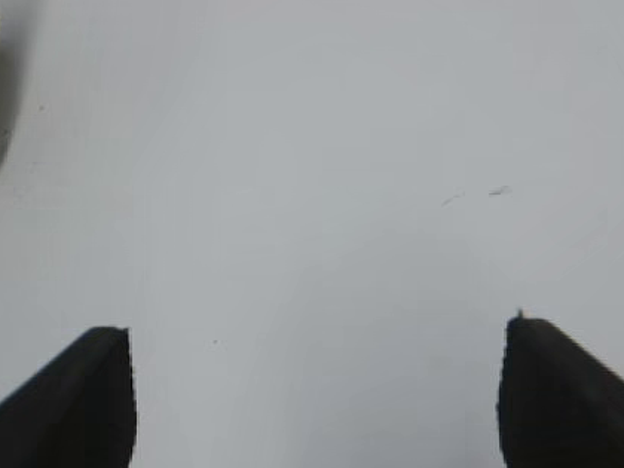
Query: For this image, determine the depth of pixel (x=174, y=184). Measure in cm. No need to be exact.
Result: ~43 cm
Query: I'm trying to figure out if pixel (x=618, y=419) or pixel (x=314, y=150) is closer to the camera. Which?
Result: pixel (x=618, y=419)
Query: Check which of pixel (x=584, y=241) and pixel (x=116, y=8) is farther from the camera.
Result: pixel (x=116, y=8)
Query: What's the camera depth reading for pixel (x=511, y=122)? Measure in cm. No need to be exact.
Result: ~44 cm
Query: How far is pixel (x=48, y=144) from me, looking through this camera? Measure in cm. No need to be exact.
Result: ~45 cm
Query: how far is pixel (x=511, y=122) from pixel (x=584, y=241) in real life
Measure in cm. No need to be exact.
Result: ~9 cm
